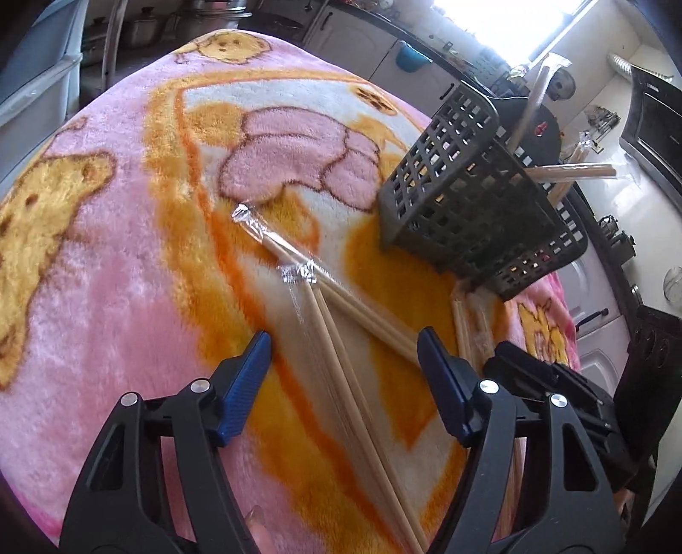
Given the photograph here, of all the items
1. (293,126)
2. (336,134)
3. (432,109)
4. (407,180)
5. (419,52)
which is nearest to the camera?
(407,180)

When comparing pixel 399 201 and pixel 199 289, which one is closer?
pixel 199 289

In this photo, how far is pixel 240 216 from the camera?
14.2 cm

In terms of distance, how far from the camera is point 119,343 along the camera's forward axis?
3.16 inches

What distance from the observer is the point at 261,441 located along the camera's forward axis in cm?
9.1

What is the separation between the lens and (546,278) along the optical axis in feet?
1.29

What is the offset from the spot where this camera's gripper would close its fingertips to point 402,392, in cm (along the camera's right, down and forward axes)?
(3.5, 3.4, 0.5)

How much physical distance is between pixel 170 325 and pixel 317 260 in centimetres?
8.9

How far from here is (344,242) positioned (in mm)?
171

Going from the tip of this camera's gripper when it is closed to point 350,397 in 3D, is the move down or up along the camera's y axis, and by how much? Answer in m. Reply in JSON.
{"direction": "down", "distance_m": 0.028}

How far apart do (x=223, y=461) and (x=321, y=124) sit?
0.923 feet

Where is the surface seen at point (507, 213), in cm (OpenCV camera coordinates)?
(11.5, -4.0, 15.2)

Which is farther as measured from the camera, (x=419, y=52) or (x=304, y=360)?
(x=419, y=52)

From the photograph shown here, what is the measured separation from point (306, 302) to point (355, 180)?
0.410 feet

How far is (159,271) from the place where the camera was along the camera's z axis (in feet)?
0.34

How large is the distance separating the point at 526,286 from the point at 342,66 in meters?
1.46

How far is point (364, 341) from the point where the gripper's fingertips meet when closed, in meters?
0.02

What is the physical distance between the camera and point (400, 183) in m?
0.19

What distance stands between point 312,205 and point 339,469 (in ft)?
0.52

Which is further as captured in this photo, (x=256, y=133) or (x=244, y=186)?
(x=256, y=133)

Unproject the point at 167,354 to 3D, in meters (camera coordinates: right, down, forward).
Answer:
(-0.074, 0.035, 0.090)

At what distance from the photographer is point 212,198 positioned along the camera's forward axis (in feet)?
0.45

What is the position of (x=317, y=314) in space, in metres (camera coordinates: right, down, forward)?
(-0.012, 0.022, 0.135)

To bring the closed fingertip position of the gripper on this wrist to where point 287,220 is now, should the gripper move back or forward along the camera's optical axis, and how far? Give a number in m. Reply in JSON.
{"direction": "forward", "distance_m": 0.026}

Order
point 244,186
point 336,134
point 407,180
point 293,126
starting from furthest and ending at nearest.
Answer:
point 336,134 → point 293,126 → point 407,180 → point 244,186

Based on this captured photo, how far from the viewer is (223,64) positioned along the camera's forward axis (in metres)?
0.23

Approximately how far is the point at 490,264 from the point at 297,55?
0.47 meters
